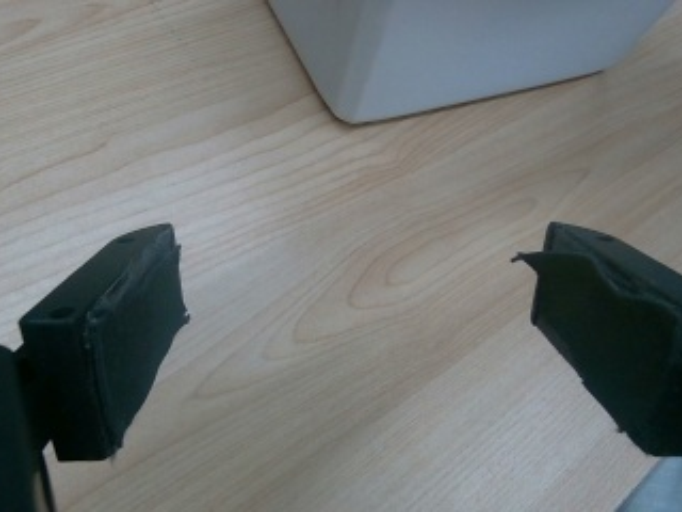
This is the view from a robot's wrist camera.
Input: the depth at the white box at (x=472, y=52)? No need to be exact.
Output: 233 mm
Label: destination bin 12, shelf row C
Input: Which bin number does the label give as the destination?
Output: The label gives bin 12 as the destination.
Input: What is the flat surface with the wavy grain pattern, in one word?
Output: Table
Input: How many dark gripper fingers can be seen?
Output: There are two dark gripper fingers.
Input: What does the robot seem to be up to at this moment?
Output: Hovering with its gripper open
